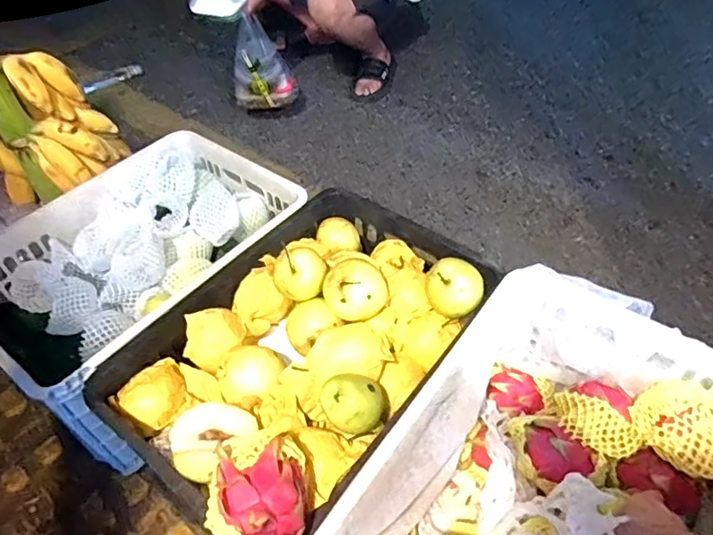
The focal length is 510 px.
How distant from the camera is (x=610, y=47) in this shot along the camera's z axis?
211.9 centimetres

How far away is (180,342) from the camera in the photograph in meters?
0.740

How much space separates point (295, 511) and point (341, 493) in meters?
0.077

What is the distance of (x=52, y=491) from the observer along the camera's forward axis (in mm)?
839

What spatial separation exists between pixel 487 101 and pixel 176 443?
166.1 cm

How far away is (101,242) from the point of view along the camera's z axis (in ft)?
2.753

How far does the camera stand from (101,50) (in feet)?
7.331

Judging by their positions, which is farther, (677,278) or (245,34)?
(245,34)

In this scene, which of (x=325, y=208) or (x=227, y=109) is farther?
(x=227, y=109)

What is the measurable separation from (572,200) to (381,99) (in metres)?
0.780

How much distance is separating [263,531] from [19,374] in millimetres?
416

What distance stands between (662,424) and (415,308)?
0.336 meters

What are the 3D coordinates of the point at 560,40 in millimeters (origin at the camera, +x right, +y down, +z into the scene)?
(862, -960, 2186)

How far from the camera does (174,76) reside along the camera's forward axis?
2096 mm

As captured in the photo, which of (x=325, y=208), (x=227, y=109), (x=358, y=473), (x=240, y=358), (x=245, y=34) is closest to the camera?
(x=358, y=473)

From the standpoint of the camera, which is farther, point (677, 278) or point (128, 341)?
point (677, 278)

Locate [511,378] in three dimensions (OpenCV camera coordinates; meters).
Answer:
(0.245, 0.176, 0.815)

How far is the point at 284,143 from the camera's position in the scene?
1.690 m

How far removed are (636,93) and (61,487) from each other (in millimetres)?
2050

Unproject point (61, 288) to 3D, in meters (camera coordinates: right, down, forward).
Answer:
(-0.476, 0.035, 0.826)

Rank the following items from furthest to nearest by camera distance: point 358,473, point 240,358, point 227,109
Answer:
point 227,109 > point 240,358 > point 358,473

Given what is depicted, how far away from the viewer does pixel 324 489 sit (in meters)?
0.534

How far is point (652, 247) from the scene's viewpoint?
130.5 centimetres
